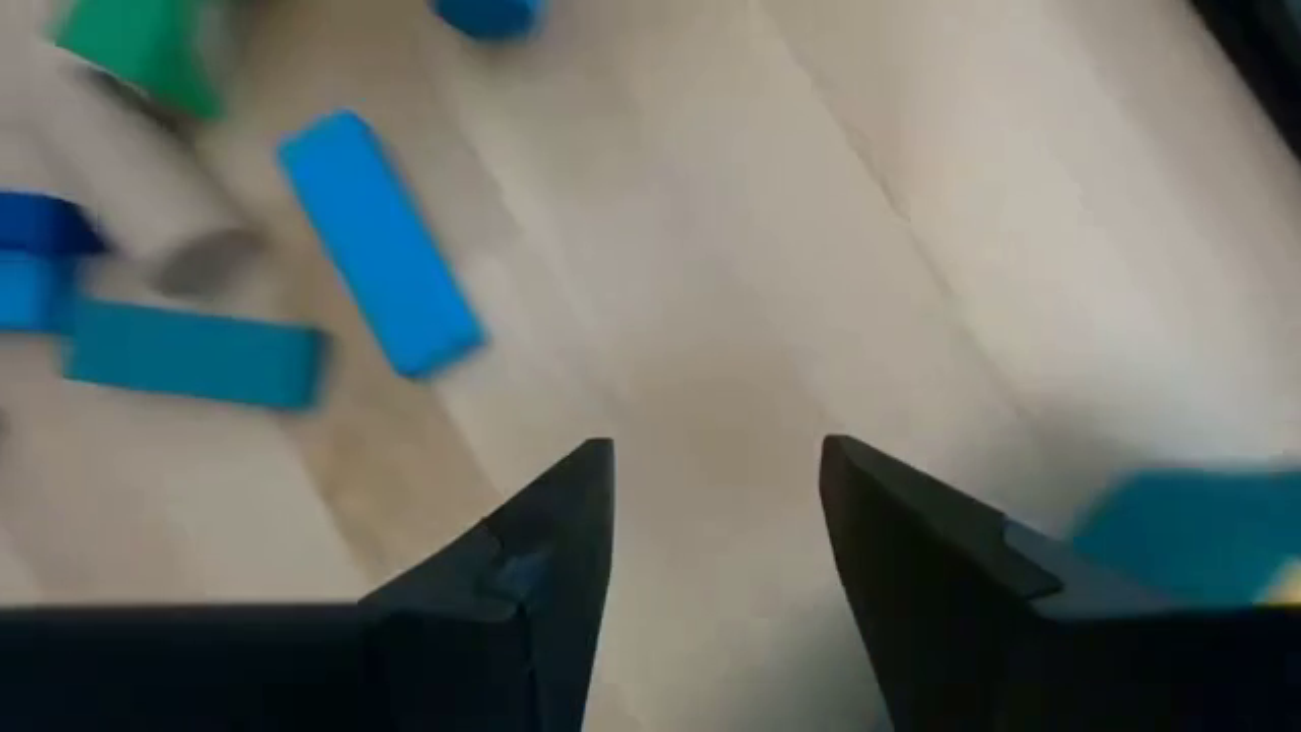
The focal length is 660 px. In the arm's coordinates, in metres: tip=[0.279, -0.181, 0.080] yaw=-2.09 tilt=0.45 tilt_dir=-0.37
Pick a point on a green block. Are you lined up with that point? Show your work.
Green block: pixel (137, 37)
Where the gripper would land: (704, 454)
Offset right in the image: about -0.152 m
Offset up in the image: about 0.113 m
Image right, in the arm's axes = (cos(yaw), sin(yaw)) = (cos(-2.09), sin(-2.09)) = (-0.496, -0.868)
Image up, in the arm's axes = (-sin(yaw), cos(yaw)) = (0.868, -0.496)
Move = offset right * image right + offset up * image up = -0.152 * (-0.496, -0.868) + 0.113 * (0.868, -0.496) = (0.173, 0.076) m
Goal = tip + move = (0.279, -0.181) + (0.173, 0.076) = (0.452, -0.105) m
Distance to move = sqrt(0.173^2 + 0.076^2) = 0.189 m
Lined up (within 0.02 m)? 0.189 >= 0.02, so no
